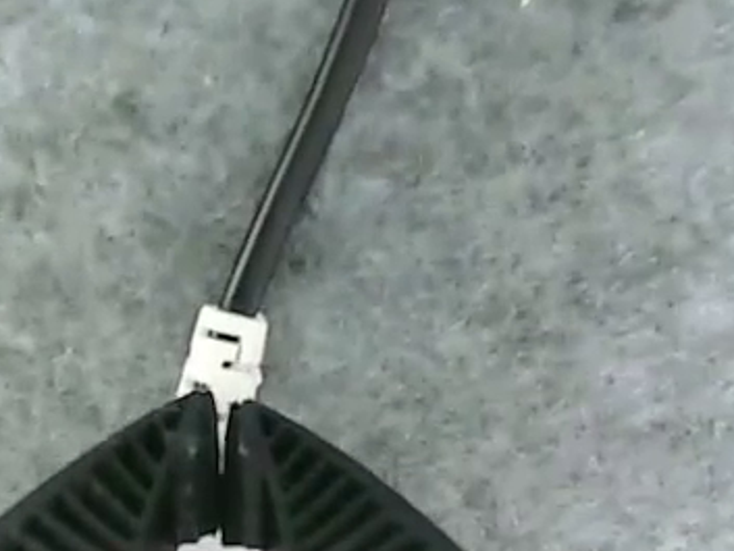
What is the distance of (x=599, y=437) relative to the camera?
0.144m

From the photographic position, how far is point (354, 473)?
11.0 centimetres

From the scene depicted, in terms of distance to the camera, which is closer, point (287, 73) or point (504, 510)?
point (287, 73)

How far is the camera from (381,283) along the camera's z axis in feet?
0.436

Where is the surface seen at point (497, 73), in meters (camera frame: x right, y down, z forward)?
(0.018, -0.027, 0.129)

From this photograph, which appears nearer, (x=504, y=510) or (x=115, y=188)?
(x=115, y=188)

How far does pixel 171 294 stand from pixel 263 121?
2.7 centimetres

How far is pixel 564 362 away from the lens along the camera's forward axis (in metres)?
0.140

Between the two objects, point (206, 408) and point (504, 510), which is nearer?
point (206, 408)

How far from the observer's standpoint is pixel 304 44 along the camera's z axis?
12.4cm

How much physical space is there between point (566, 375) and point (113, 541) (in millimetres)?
72

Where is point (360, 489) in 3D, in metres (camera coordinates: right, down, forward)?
(-0.001, 0.025, 0.108)

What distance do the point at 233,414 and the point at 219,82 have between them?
44mm

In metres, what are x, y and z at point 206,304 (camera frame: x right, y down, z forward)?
(-0.022, 0.004, 0.129)

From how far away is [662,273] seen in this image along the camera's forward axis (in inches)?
5.49

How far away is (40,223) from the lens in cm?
12.3

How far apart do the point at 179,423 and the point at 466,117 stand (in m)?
0.056

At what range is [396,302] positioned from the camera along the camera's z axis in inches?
5.27

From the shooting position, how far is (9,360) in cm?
12.7

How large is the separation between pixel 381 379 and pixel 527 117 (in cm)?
4.2

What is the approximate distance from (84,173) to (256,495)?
0.048 metres
